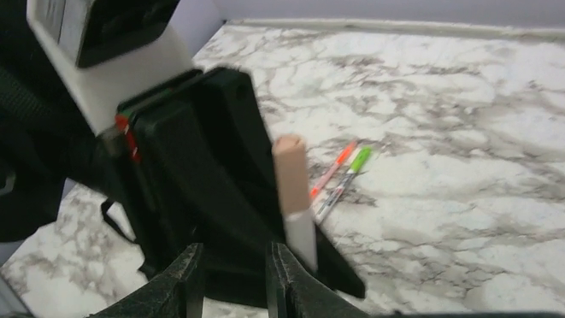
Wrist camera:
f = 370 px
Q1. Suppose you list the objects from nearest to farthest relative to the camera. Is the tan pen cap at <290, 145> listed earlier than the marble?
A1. yes

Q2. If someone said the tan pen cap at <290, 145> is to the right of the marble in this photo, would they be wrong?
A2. yes

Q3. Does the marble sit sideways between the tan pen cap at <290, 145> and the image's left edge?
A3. no

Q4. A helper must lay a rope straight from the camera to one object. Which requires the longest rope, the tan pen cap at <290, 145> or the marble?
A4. the marble

